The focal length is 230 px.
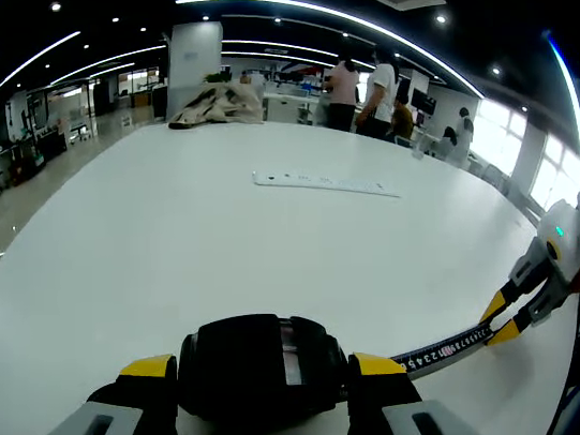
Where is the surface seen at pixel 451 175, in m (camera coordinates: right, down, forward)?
(0.741, -0.218, 0.843)

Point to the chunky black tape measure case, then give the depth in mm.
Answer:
(256, 380), 64 mm

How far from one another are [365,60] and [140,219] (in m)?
7.149

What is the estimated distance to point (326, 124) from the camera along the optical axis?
3.031 metres

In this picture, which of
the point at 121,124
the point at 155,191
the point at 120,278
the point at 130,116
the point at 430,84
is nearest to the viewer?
the point at 120,278

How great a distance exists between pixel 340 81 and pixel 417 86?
4725 mm

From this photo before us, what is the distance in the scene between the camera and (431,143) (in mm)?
3201

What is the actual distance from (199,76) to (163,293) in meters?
5.685

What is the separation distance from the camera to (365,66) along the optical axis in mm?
4889

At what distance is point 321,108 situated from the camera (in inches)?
117.66

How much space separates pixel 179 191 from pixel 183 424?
31.4 cm

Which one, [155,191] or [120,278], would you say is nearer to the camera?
[120,278]

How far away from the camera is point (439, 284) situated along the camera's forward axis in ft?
0.792

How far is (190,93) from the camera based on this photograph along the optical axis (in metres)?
0.910

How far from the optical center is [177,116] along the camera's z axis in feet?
2.737

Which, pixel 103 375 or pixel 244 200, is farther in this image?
pixel 244 200

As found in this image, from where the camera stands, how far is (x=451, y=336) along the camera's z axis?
16.3 centimetres

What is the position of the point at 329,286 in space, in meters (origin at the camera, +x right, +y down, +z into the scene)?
(0.040, 0.067, 0.216)
